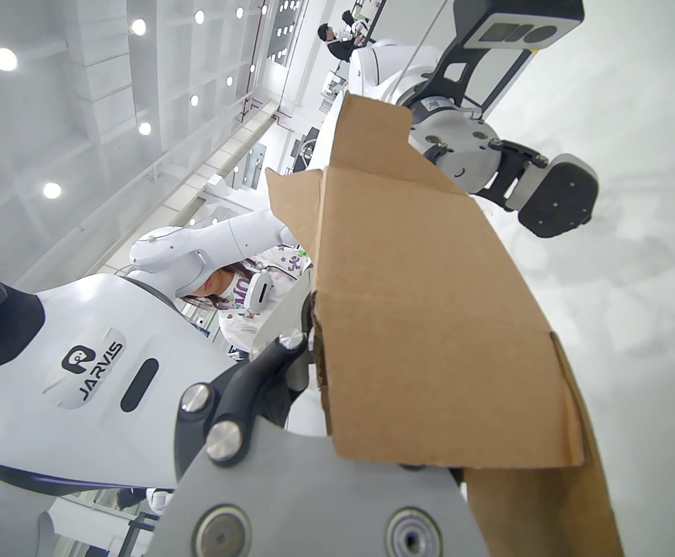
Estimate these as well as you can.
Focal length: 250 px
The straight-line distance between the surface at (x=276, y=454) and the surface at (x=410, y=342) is 43 millimetres.
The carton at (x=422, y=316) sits 73 millimetres from the camera.
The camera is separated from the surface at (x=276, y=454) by 56 millimetres.
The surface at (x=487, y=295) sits 81 millimetres from the camera.
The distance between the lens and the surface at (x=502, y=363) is 69 millimetres.
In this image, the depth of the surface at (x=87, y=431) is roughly 262 millimetres.
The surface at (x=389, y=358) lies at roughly 64 millimetres from the camera.
